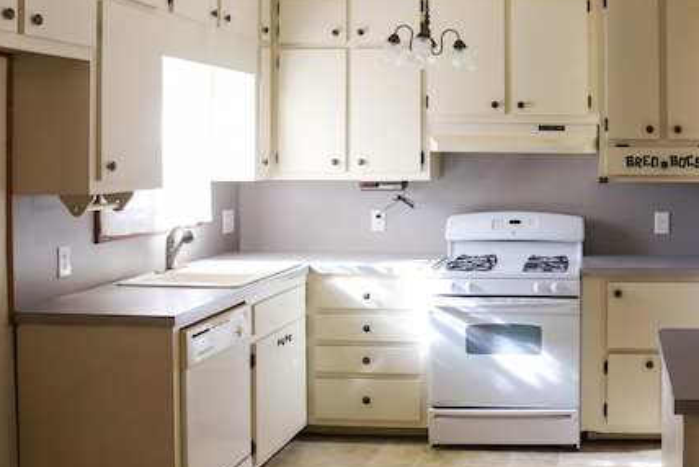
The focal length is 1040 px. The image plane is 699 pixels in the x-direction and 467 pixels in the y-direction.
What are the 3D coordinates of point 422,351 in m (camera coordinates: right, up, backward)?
(0.35, -0.56, -4.93)

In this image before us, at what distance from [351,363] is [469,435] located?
66cm

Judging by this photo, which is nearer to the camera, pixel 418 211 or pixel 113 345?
pixel 113 345

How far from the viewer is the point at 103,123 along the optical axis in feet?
11.8

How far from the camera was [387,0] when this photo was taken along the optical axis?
5.08m

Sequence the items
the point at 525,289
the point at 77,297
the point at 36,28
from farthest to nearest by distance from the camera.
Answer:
the point at 525,289, the point at 77,297, the point at 36,28

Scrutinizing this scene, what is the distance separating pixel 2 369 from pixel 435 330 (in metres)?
2.05

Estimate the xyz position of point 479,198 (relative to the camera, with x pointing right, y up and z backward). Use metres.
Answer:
(0.68, 0.18, -5.41)

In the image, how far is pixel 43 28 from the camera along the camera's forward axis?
3221 mm

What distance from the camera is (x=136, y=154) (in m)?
3.82

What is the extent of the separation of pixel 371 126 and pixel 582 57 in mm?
1065

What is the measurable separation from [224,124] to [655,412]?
2.45m

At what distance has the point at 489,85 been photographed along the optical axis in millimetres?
5015

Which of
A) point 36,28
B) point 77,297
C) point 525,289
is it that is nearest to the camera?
point 36,28

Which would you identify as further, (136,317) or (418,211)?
(418,211)

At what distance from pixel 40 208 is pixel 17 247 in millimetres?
202

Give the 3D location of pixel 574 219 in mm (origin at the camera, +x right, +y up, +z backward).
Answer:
(1136, 71, -5213)

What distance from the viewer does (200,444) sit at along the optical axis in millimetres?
3633

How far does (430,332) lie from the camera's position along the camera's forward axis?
483cm

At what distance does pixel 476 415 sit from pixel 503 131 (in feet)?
4.47

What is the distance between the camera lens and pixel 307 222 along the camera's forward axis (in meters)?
5.61

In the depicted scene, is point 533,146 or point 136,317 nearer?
point 136,317

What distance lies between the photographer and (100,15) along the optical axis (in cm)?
360
